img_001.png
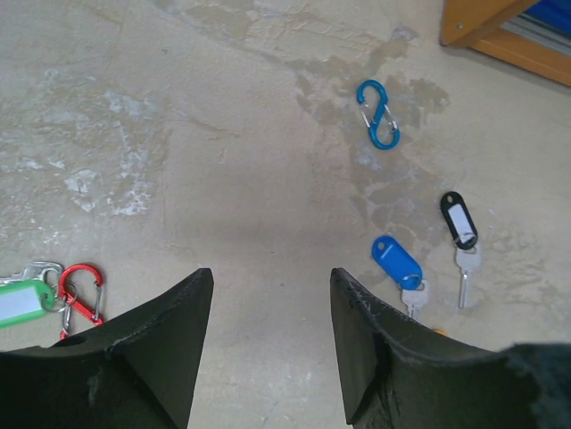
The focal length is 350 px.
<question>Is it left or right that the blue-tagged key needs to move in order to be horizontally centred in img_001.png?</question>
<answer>Left.</answer>
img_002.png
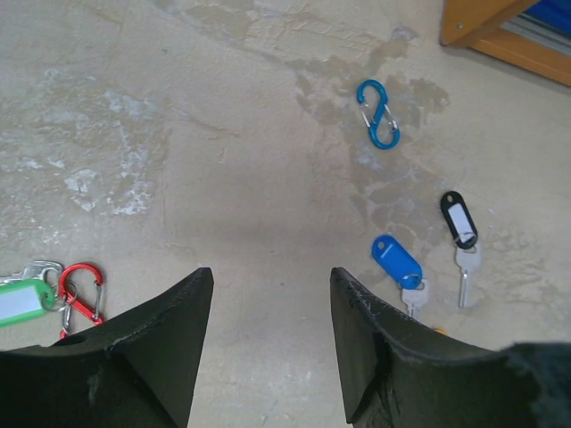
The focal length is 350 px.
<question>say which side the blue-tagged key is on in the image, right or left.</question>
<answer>Right.</answer>
